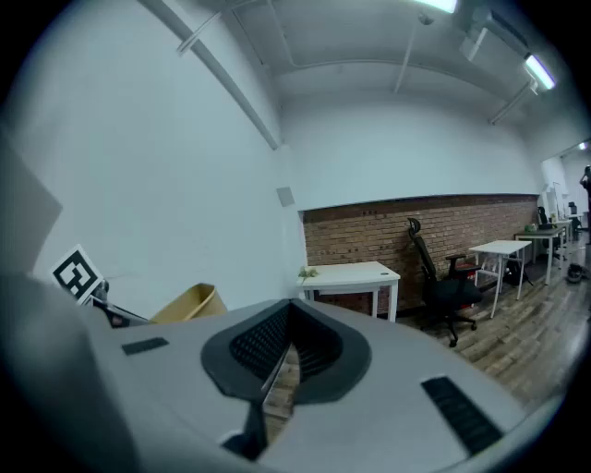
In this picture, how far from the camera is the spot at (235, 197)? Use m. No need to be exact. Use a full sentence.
The depth of the spot at (235, 197) is 0.75 m.
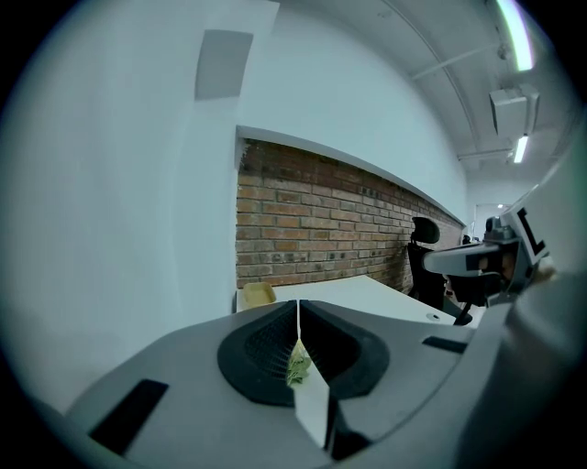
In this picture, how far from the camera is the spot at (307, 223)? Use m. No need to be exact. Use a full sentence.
The depth of the spot at (307, 223) is 0.69 m.
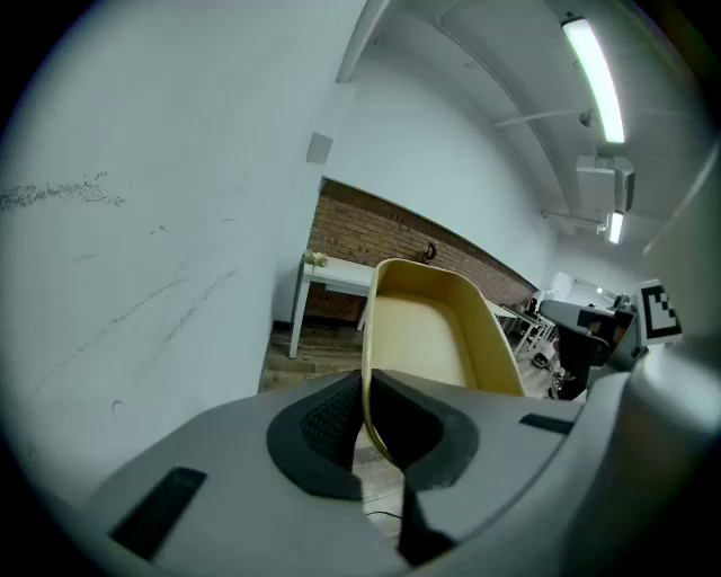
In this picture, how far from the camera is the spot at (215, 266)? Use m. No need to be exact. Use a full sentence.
The depth of the spot at (215, 266) is 0.24 m.
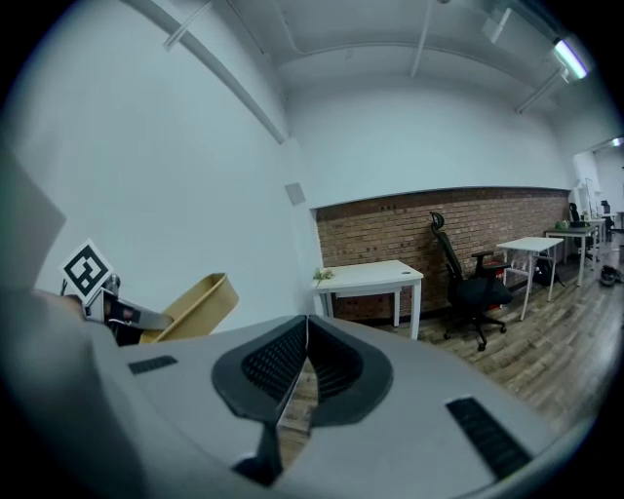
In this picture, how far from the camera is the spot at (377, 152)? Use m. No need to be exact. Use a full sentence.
The depth of the spot at (377, 152) is 1.25 m.
